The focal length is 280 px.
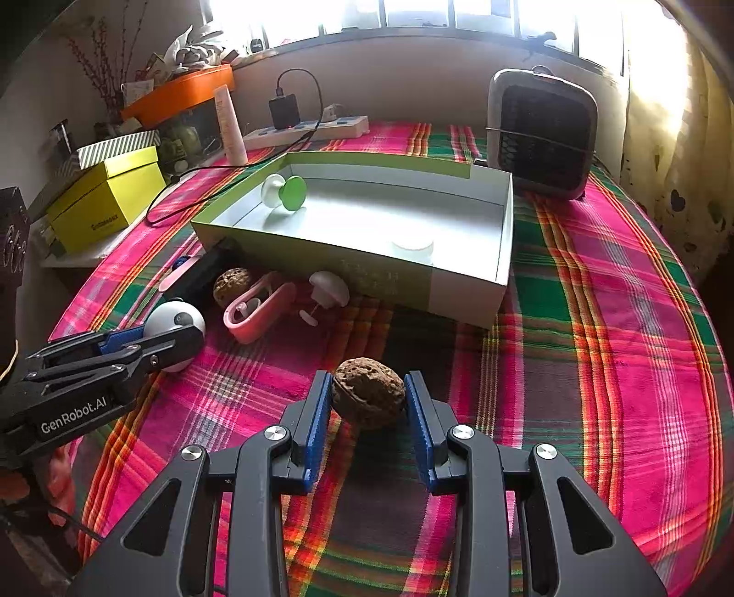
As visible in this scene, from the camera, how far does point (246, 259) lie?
0.202m

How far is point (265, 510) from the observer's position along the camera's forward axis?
4.9 cm

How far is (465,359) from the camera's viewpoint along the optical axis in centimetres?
13.8

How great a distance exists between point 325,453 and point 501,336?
0.110 meters

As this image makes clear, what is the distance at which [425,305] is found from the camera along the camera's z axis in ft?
0.510

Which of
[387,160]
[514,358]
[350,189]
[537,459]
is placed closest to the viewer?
[537,459]

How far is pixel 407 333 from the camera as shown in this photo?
15.3 cm

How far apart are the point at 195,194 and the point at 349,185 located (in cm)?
25.3

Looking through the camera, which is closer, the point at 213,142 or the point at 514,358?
the point at 514,358

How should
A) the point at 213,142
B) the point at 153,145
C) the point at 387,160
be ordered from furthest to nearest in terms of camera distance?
the point at 213,142 → the point at 153,145 → the point at 387,160

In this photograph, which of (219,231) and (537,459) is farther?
(219,231)

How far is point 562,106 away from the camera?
0.162m

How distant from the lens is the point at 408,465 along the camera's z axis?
10.8 centimetres

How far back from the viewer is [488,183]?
0.709 ft

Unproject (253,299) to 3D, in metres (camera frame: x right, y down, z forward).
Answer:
(-0.068, -0.005, 0.162)

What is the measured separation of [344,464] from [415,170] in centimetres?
24.2

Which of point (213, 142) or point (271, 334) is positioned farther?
point (213, 142)

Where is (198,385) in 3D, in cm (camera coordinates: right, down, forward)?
(-9.8, 4.6, 14.2)

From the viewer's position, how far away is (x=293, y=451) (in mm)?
73

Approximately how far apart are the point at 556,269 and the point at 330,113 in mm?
455

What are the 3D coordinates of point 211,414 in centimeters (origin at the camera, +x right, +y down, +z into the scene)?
(-8.4, 5.8, 13.0)

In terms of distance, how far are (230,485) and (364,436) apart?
0.069 m
